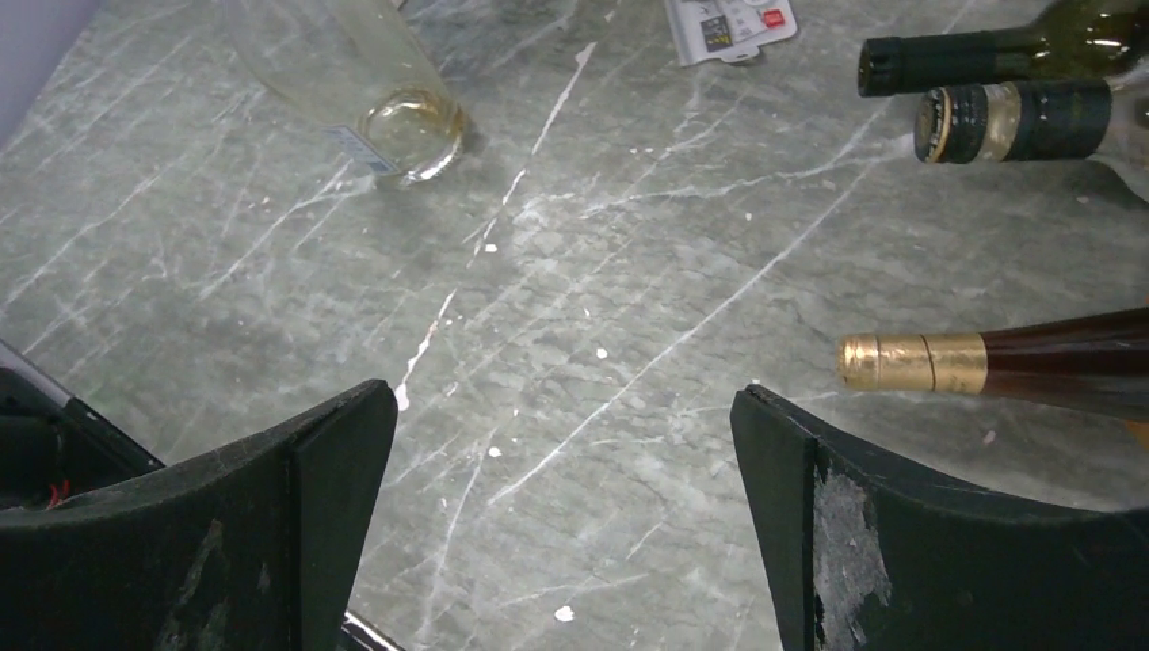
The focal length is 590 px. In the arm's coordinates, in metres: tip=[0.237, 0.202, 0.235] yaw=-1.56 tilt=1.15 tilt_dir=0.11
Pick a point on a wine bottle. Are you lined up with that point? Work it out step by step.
Wine bottle: at (1071, 362)
Spot straight below the gripper: (655, 448)
Error right in the picture ≈ 0.193 m
Error up in the picture ≈ 0.030 m
Picture right, in the arm's axes = (cos(yaw), sin(yaw)) = (cos(-1.56), sin(-1.56)) = (0.011, -1.000)
Picture up, in the arm's axes = (-sin(yaw), cos(yaw)) = (1.000, 0.011)
Move = error right * picture right + error up * picture up = 0.193 * (0.011, -1.000) + 0.030 * (1.000, 0.011) = (0.032, -0.193) m
Goal = tip + move = (0.237, 0.202) + (0.032, -0.193) = (0.269, 0.009) m
Length of the move = sqrt(0.032^2 + (-0.193)^2) = 0.196 m
Lined up (within 0.02 m)? 0.196 >= 0.02, so no
